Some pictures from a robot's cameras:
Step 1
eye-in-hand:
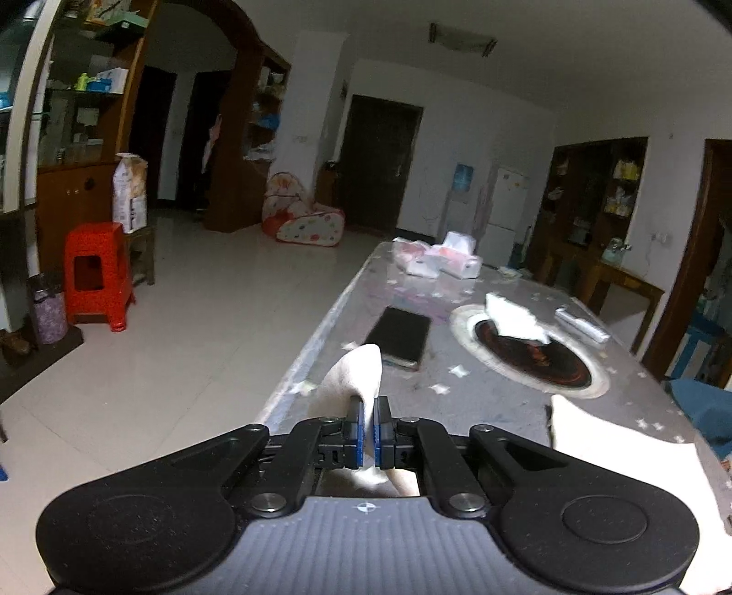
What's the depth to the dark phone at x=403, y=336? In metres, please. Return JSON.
{"value_m": 0.47}
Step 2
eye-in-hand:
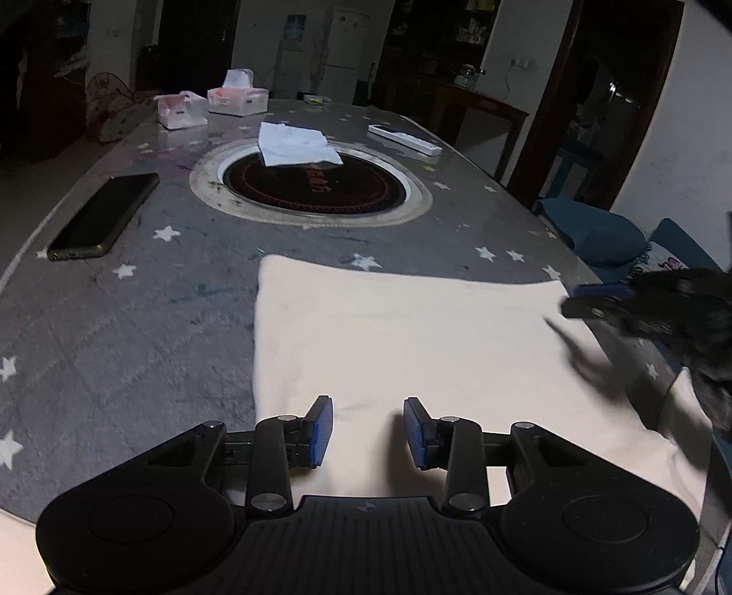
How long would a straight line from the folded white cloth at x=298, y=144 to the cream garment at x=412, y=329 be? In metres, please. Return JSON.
{"value_m": 0.40}
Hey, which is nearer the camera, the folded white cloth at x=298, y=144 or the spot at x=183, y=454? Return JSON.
{"value": "spot at x=183, y=454"}
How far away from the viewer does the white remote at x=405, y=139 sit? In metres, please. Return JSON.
{"value_m": 0.59}
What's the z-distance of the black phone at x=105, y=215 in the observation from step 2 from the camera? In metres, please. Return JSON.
{"value_m": 0.25}
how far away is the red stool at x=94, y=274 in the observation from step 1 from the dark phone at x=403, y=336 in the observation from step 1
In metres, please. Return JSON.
{"value_m": 1.60}
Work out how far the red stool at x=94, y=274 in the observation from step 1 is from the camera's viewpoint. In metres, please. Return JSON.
{"value_m": 1.24}
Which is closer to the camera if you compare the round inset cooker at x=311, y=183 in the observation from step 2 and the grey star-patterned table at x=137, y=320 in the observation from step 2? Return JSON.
{"value": "grey star-patterned table"}
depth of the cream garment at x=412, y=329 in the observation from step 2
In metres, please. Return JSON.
{"value_m": 0.23}
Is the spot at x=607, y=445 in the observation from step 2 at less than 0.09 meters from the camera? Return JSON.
{"value": false}
